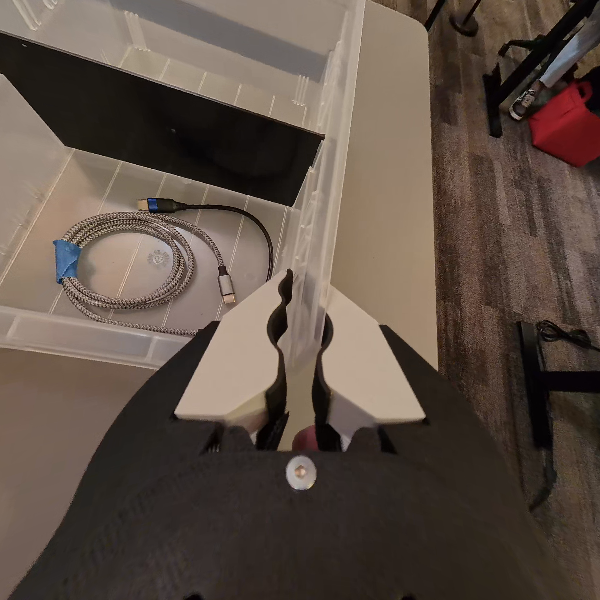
The estimated depth of the surface at (x=548, y=167) from the camera is 1.696 metres.
The z-distance from the camera to the surface at (x=577, y=340) is 1.302 metres.
Comparing the surface at (x=522, y=8) and the surface at (x=258, y=115), the smaller distance from the camera belongs to the surface at (x=258, y=115).
Given the surface at (x=565, y=489) and the surface at (x=504, y=517), the farther one from the lens is the surface at (x=565, y=489).
The surface at (x=385, y=431) is at a depth of 0.061 metres.
The distance separating the surface at (x=522, y=8) and the surface at (x=565, y=489) is roughly 3.721 metres.
